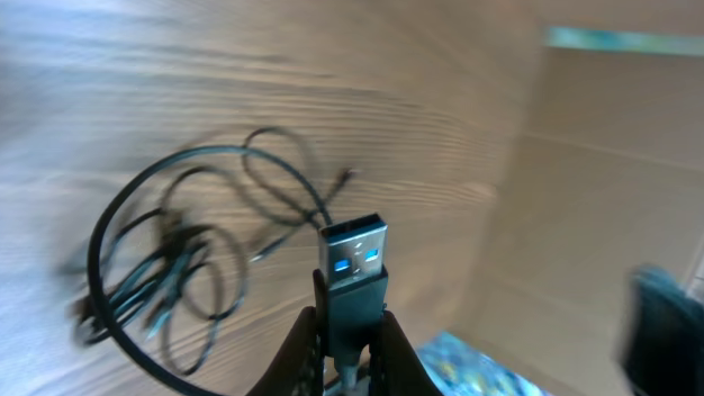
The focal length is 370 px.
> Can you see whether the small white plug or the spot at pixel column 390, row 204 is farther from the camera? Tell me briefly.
I don't see a small white plug.
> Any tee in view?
no
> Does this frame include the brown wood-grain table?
yes
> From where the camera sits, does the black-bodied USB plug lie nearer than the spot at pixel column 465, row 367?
yes
